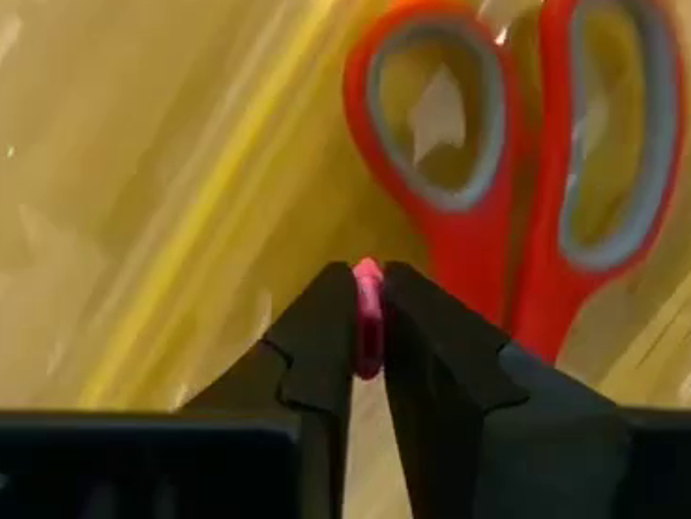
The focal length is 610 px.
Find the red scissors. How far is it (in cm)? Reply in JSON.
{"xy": [463, 216], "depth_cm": 13.6}
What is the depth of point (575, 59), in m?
0.134
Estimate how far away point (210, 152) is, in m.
0.155
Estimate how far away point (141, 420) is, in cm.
3.6
